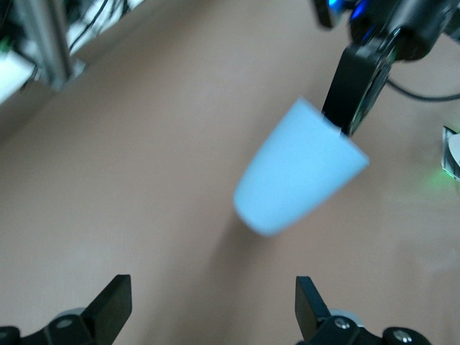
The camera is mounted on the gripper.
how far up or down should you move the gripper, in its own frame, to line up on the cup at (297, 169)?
Up: 59 mm

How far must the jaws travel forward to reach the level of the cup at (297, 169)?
107 mm

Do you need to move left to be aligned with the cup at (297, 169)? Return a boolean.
False

